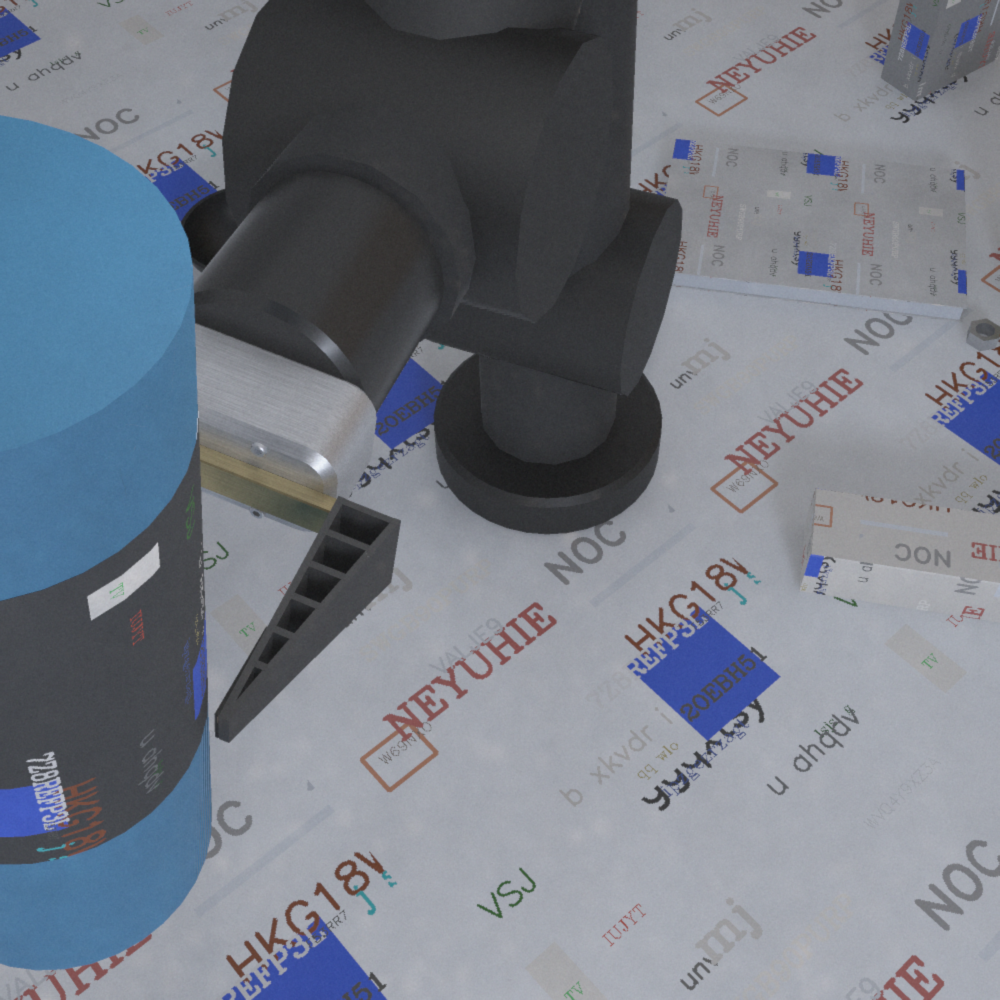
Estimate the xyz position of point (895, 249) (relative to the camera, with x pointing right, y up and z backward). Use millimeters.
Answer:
(279, 177, -939)

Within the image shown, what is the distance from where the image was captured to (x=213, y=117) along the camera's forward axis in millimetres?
1065

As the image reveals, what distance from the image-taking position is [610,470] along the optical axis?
2.616 ft

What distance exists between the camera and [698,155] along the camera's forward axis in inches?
39.55

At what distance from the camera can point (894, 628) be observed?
0.77m

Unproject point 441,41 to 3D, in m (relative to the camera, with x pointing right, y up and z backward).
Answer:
(-0.021, 0.163, -0.473)

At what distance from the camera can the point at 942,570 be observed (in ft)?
2.45

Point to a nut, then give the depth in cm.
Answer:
(983, 329), 90.5 cm

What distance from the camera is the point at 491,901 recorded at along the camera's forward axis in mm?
676

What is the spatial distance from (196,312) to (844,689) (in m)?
0.47

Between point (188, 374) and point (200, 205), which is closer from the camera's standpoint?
point (188, 374)

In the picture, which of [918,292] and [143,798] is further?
[918,292]

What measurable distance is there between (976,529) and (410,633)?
1.086ft

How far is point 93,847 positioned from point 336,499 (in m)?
0.12

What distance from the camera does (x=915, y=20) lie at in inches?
40.19

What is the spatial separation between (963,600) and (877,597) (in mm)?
47

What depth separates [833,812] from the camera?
70.1 centimetres

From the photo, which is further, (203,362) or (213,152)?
(213,152)
